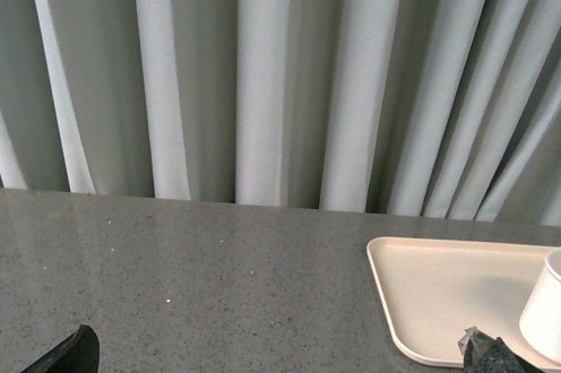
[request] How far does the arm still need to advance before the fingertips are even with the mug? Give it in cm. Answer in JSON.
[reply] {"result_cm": 24.3}
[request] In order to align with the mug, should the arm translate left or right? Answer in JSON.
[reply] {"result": "right"}
